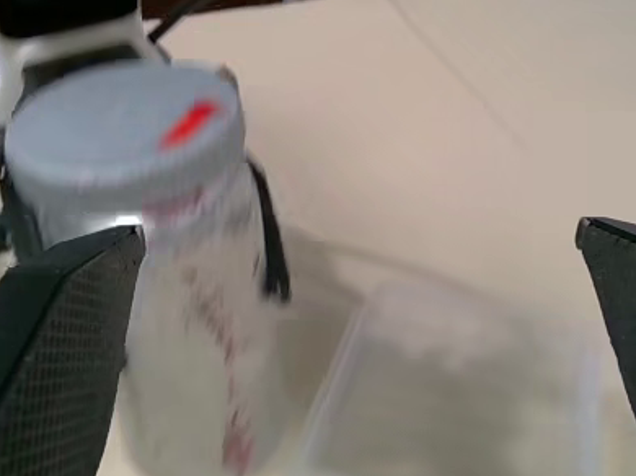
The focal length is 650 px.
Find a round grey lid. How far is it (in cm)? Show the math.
Location: (119, 136)
Edge pixels: (5, 136), (243, 136)
Span in pixels = 243 − 5 = 238 px
Physical span ≈ 5.5 cm
Depth = focal length × physical span ÷ span in pixels = 650 × 5.5 ÷ 238 = 15.0 cm
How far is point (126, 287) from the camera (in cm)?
9.4
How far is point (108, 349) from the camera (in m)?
0.086
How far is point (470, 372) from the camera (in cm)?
30.2
